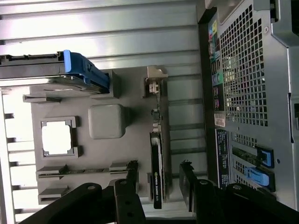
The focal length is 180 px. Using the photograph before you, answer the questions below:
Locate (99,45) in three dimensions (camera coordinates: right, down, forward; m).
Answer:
(-0.080, -0.111, 0.297)

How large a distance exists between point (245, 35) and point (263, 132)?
9.7cm

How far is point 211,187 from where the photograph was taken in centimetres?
9.9

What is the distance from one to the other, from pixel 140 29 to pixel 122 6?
46 mm

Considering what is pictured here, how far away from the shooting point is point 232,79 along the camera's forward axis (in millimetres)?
214

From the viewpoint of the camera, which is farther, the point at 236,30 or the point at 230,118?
the point at 230,118

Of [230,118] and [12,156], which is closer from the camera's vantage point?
[230,118]

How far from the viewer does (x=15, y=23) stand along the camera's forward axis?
0.976 feet

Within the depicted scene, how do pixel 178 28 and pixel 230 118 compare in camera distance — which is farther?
pixel 178 28

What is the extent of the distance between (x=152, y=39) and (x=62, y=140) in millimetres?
212

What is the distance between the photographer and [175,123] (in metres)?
0.30

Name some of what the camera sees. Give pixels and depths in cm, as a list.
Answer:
- gpu [157,162]: 21.9 cm

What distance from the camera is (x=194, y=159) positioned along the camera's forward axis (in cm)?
30.0

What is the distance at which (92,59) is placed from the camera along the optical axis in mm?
298

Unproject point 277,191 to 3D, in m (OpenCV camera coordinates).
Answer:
(0.105, 0.062, 0.147)

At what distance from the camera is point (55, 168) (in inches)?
11.32

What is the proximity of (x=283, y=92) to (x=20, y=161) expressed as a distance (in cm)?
37.0

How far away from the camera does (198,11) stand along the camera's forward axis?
0.887 feet
